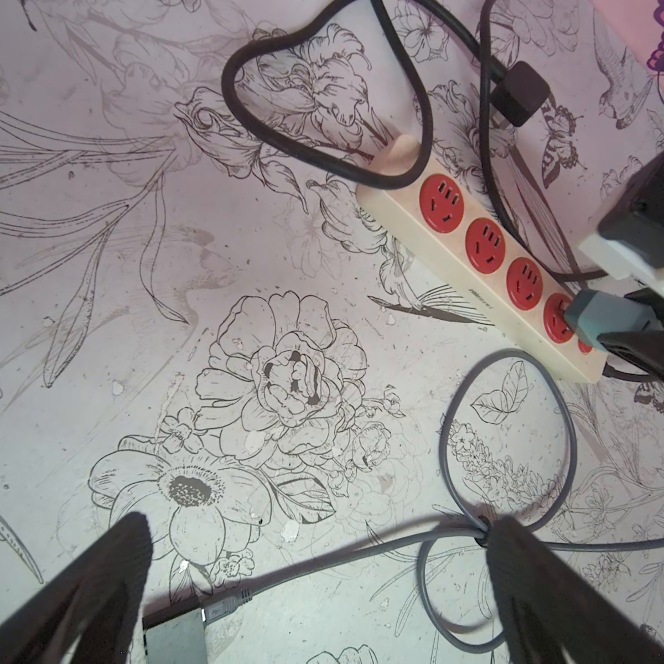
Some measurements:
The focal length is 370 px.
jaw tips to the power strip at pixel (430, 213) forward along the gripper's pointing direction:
18.6 cm
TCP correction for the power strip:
right 7.0 cm / up 3.9 cm
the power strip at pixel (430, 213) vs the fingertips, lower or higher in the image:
higher
